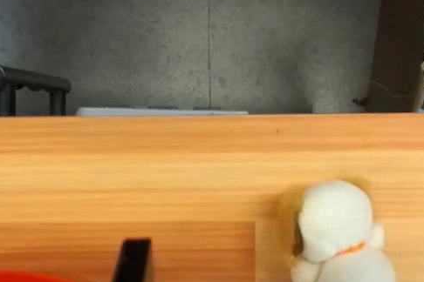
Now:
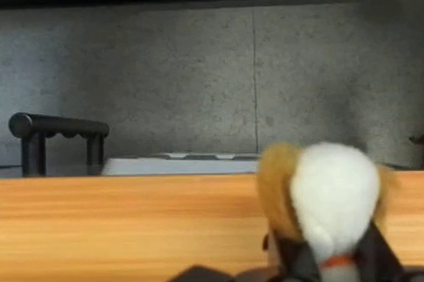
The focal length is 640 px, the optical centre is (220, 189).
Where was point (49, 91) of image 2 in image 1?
[6, 49]
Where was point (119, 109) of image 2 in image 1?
[76, 67]
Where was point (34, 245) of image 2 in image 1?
[21, 176]
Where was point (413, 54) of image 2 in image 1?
[358, 20]
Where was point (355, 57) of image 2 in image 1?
[304, 22]
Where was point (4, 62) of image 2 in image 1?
out of view
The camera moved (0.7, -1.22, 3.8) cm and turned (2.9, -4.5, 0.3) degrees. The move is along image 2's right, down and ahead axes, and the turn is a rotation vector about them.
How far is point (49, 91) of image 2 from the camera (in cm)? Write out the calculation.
Match in image 1: (6, 49)
Lens distortion: small
Without the rotation = (6, 49) rotated by (-2.9, 4.5, -0.3) degrees = (62, 86)
Parallax in x = 62 − 49 = 13 px
Pixels from centre = 62 − 220 = -158 px
Depth = (focal length × move right − pixels from centre × move ahead) / parallax = (640 × 0.7 − (-158) × 3.8) / 13 = (448 − (-600.4)) / 13 = 1048.4 / 13 = 80.6 cm
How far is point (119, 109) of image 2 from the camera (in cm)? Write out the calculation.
Match in image 1: (76, 67)
Lens distortion: small
Without the rotation = (76, 67) rotated by (-2.9, 4.5, -0.3) degrees = (128, 102)
Parallax in x = 128 − 119 = 9 px, too small to triangulate
Depth ≈ 81.5 cm
